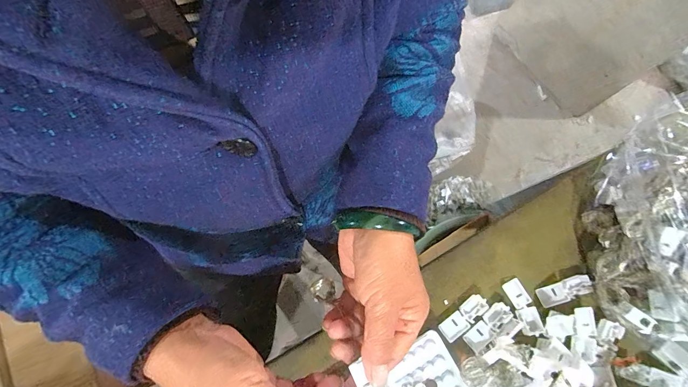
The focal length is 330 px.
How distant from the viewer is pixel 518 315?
0.336m

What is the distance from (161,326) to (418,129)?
0.238 m

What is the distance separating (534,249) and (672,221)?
0.375 feet

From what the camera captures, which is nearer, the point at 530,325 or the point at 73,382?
the point at 530,325

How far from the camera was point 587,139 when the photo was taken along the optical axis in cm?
116.2

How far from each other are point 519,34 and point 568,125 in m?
0.374

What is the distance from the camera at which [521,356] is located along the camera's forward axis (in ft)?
0.999

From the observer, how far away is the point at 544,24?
1045 millimetres

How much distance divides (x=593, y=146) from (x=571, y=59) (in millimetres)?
320

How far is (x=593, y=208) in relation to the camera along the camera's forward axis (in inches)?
13.84

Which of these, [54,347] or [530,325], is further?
[54,347]

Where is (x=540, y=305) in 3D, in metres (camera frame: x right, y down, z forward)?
(0.203, 0.116, 0.339)

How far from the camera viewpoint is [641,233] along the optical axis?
1.019ft

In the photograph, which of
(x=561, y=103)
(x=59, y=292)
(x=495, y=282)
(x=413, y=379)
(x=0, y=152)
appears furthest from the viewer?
(x=561, y=103)

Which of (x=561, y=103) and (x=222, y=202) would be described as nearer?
(x=222, y=202)

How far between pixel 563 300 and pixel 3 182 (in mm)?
448

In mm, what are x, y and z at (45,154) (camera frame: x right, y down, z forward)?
(-142, -19, 156)

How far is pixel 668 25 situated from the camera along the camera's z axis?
777mm

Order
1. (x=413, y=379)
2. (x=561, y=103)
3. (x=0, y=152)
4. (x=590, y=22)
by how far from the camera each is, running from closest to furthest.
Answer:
(x=0, y=152)
(x=413, y=379)
(x=590, y=22)
(x=561, y=103)

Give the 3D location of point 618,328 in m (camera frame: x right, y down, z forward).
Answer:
(0.273, 0.134, 0.327)

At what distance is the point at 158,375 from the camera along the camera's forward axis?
0.217m

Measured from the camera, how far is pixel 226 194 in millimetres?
243

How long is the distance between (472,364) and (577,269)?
6.12 inches
